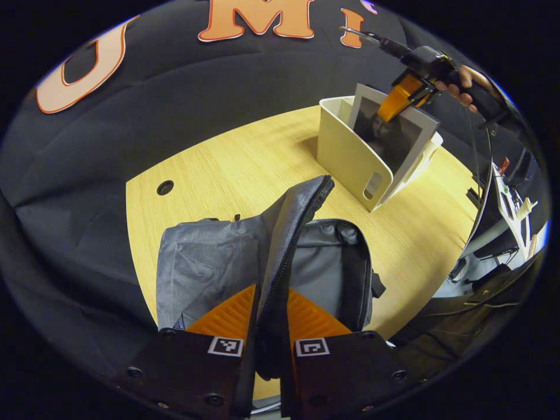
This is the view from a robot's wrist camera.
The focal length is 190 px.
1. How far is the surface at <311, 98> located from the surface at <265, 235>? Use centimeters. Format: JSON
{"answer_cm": 62.5}
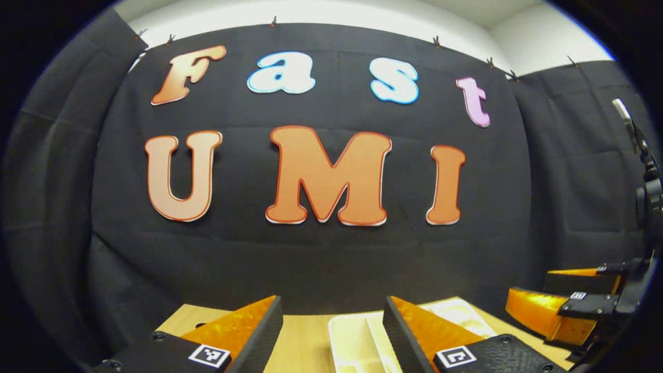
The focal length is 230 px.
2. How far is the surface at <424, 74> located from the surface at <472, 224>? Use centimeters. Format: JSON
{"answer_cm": 70.8}
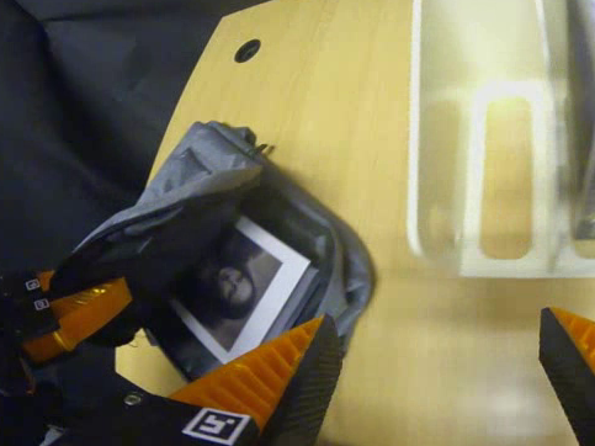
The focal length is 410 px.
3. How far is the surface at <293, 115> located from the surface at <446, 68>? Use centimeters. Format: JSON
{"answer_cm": 28.0}
